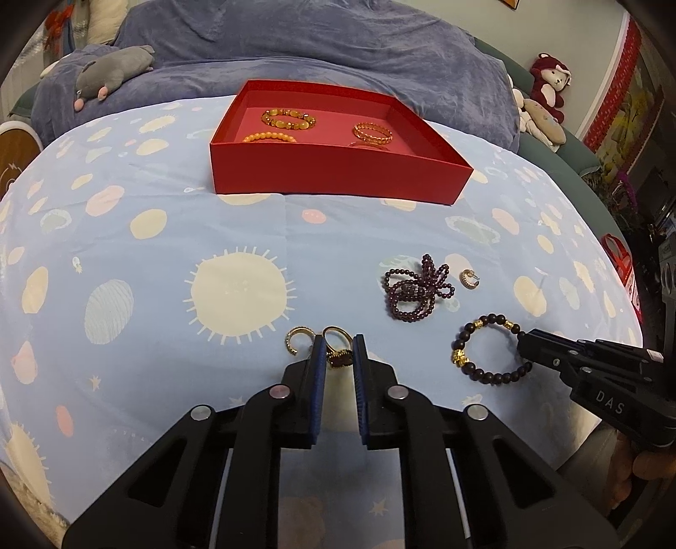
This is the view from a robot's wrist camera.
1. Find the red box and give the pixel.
<338, 175>
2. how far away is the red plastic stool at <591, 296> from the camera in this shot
Not in the image
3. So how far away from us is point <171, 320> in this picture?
5.1 inches
